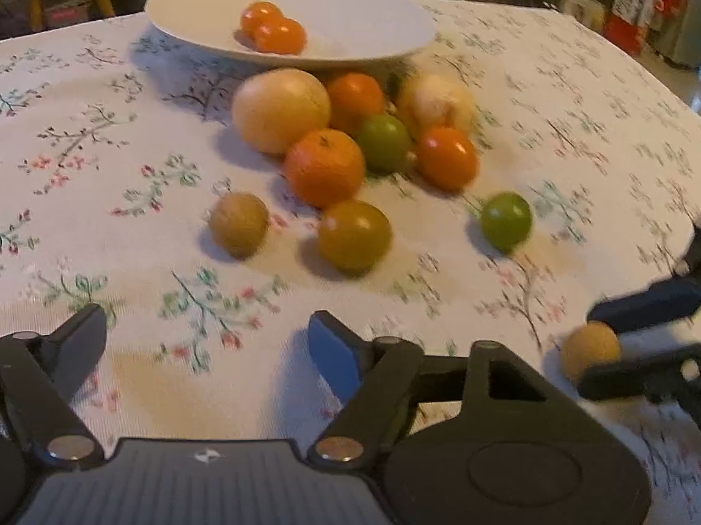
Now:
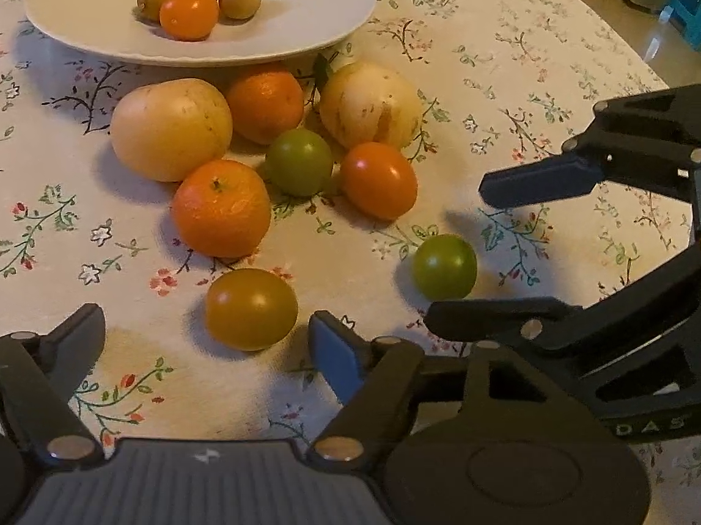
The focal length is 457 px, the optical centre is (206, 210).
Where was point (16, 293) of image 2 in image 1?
[144, 227]
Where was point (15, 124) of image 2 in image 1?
[138, 112]
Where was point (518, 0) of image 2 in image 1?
[556, 43]
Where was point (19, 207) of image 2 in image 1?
[146, 168]
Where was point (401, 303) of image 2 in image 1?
[472, 247]
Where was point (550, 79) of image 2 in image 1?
[586, 102]
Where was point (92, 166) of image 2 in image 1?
[210, 143]
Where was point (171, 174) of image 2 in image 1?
[280, 142]
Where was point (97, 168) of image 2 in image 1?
[215, 145]
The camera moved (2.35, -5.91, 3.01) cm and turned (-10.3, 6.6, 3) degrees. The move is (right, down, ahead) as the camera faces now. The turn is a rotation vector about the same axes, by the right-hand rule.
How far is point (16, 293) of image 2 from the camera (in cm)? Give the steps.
Same point in image 1: (144, 227)
Lens distortion: too large to triangulate
Depth ~ 16.7 cm
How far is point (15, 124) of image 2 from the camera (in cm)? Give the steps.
Same point in image 1: (138, 112)
Lens distortion: too large to triangulate
Depth ~ 22.1 cm
